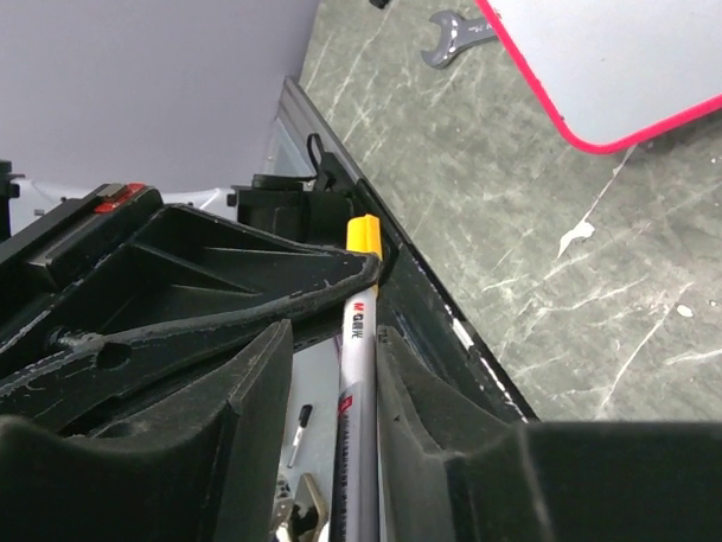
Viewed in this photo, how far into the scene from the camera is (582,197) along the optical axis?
0.34 meters

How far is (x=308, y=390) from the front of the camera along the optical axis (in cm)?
74.2

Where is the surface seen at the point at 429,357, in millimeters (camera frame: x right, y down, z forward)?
(64, 81, 486)

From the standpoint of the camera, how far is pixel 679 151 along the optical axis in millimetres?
286

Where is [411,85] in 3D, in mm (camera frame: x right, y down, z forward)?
(50, -181, 502)

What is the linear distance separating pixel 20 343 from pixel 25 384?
15 millimetres

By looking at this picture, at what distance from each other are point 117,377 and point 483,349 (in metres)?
0.34

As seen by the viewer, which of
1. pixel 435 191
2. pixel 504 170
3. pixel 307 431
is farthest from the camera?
pixel 307 431

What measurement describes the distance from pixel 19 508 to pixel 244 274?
14.2 centimetres

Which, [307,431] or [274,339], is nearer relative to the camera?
[274,339]

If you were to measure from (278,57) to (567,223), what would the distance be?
54.4cm

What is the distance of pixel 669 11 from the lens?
0.24m

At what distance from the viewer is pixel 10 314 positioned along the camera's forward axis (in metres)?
0.15

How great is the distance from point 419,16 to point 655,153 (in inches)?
11.10

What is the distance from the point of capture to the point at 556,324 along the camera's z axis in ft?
1.19

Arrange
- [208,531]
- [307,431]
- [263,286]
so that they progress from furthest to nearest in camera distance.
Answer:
1. [307,431]
2. [263,286]
3. [208,531]

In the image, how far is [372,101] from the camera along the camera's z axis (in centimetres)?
56.5

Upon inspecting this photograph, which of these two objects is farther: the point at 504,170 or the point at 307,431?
the point at 307,431

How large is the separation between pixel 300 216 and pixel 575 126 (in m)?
0.31

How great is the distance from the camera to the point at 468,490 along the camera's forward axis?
32mm

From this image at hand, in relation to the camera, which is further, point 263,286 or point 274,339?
point 263,286

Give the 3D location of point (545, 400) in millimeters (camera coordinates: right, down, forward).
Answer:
(133, 93, 373)

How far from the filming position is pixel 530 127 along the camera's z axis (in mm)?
376
